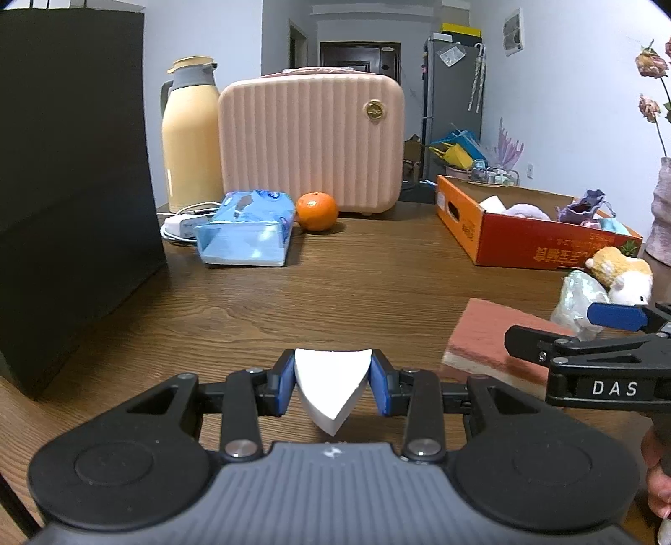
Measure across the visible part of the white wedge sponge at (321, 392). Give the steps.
Physical size ≈ 2.6 cm
Opposite edges: (298, 392), (361, 393)
Apparent size = √((361 − 298)² + (393 − 392)²) = 63 px
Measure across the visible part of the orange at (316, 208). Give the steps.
Physical size ≈ 5.6 cm
Opposite edges: (315, 192), (319, 231)
Apparent size = √((319 − 315)² + (231 − 192)²) = 39 px
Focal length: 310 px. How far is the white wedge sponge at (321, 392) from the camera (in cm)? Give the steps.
Distance = focal length × physical size ÷ apparent size = 310 × 2.6 ÷ 63 = 12.8 cm
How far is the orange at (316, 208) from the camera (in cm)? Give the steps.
Distance = focal length × physical size ÷ apparent size = 310 × 5.6 ÷ 39 = 44.5 cm
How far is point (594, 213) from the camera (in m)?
0.35
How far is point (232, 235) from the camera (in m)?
0.34
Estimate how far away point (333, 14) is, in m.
3.31
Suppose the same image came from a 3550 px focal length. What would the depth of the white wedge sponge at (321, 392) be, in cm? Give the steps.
Distance = focal length × physical size ÷ apparent size = 3550 × 2.6 ÷ 63 = 146.5 cm
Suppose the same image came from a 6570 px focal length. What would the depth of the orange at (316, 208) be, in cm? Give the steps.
Distance = focal length × physical size ÷ apparent size = 6570 × 5.6 ÷ 39 = 943.4 cm
